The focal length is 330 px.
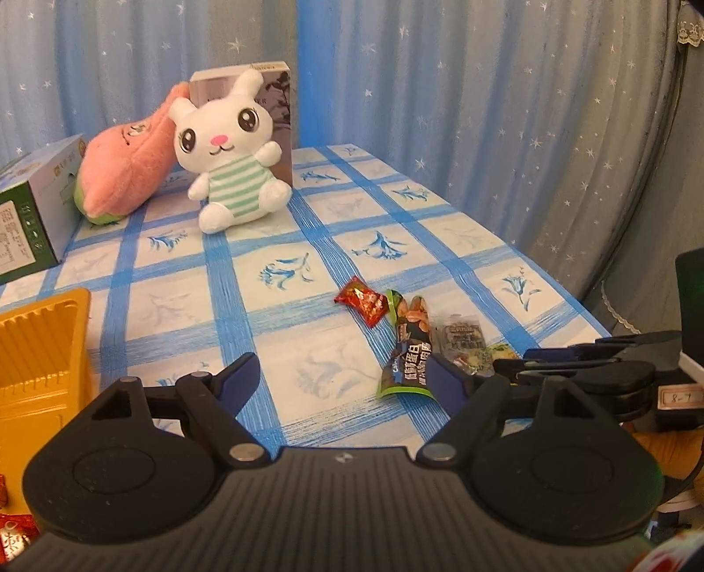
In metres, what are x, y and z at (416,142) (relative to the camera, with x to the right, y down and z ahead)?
(0.164, -0.304, 0.681)

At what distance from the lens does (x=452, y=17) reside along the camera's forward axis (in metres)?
0.493

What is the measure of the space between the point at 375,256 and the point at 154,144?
0.333 meters

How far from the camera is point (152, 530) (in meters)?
0.034

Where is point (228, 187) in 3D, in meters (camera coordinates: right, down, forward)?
(-0.131, -0.104, 0.351)

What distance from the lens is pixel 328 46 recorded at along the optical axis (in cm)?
54.2

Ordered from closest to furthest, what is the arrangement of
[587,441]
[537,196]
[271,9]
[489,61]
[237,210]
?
[587,441]
[237,210]
[271,9]
[489,61]
[537,196]

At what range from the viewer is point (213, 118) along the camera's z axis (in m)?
0.319

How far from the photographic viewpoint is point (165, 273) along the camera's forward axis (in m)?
0.317

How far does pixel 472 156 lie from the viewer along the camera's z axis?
2.229 feet

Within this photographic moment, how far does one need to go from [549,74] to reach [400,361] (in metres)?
0.850

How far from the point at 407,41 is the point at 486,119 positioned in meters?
0.251

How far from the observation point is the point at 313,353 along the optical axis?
25.7cm

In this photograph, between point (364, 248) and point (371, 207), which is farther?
point (371, 207)

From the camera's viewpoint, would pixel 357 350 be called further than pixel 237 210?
No

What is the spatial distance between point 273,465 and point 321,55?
2.282ft

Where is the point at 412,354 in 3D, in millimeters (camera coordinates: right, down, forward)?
(52, 57, 238)

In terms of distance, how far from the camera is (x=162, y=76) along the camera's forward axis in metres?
0.510

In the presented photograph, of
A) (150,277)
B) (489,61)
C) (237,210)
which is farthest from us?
(489,61)

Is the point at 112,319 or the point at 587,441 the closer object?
the point at 587,441

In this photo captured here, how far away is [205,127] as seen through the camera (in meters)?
0.319

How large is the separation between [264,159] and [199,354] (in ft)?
0.762

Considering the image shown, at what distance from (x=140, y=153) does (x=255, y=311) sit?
0.294 meters
